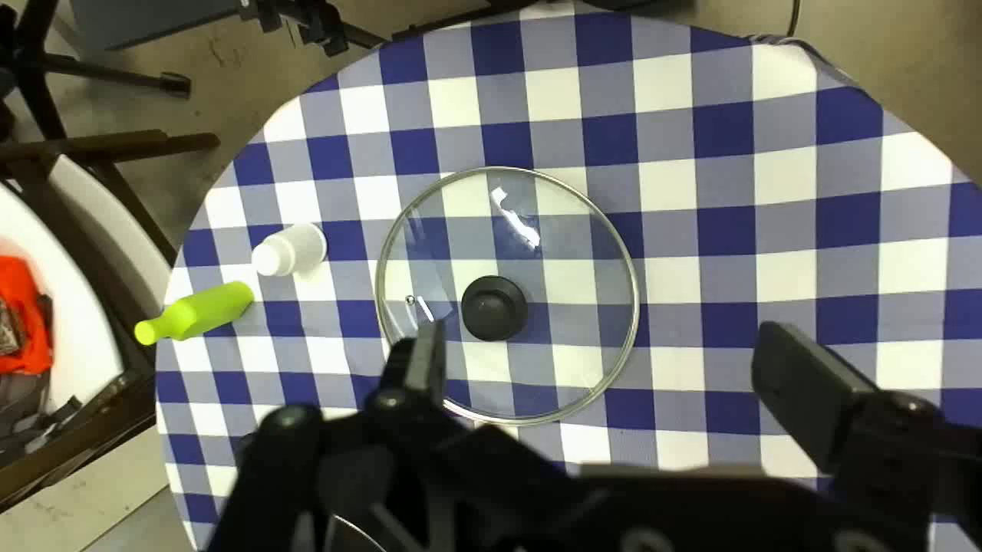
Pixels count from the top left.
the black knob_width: 2.2 in.
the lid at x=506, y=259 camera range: 20.1 in.
